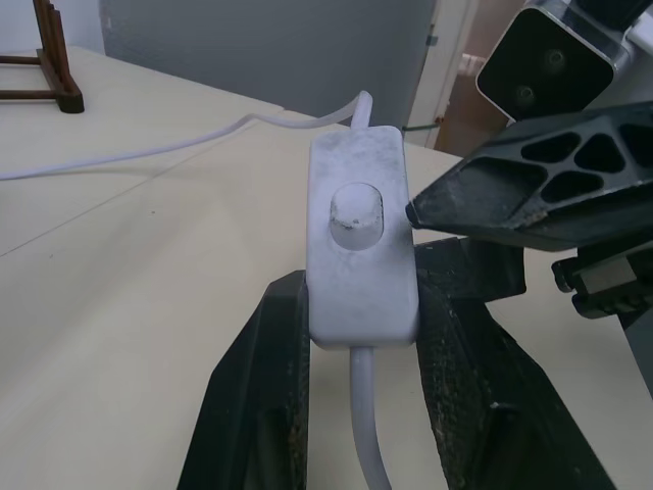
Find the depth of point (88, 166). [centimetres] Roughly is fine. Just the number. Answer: 36
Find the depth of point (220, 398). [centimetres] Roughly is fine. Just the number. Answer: 6
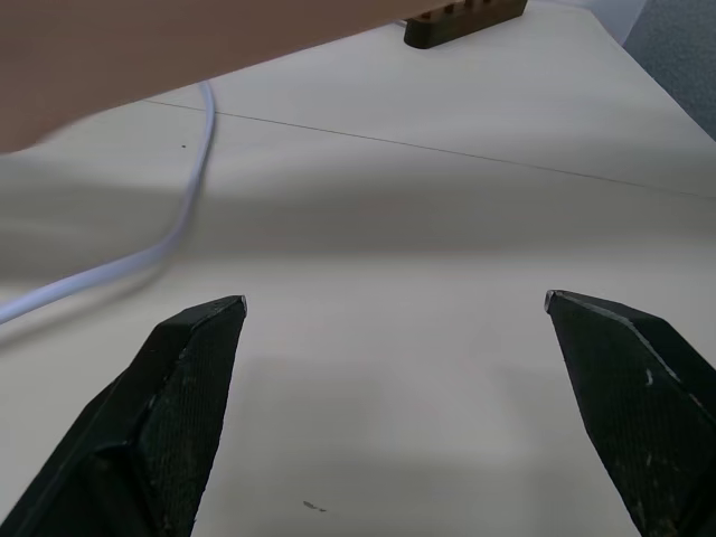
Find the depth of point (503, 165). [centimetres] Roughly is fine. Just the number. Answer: 26
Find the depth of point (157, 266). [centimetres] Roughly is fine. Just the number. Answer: 18
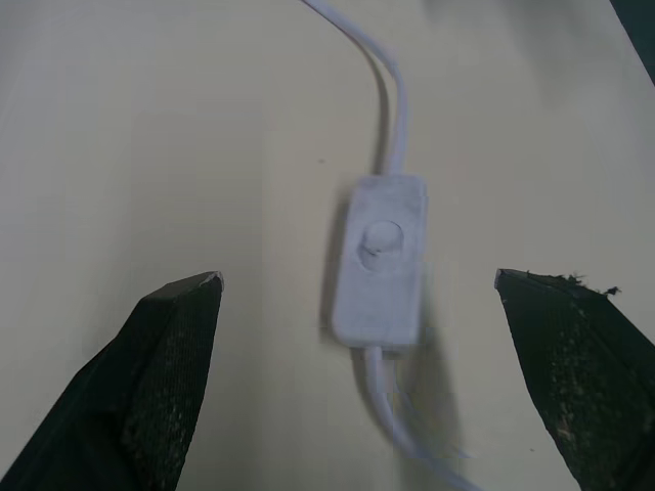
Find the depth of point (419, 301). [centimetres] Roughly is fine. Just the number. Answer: 13
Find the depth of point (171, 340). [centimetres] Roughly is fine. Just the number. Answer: 7
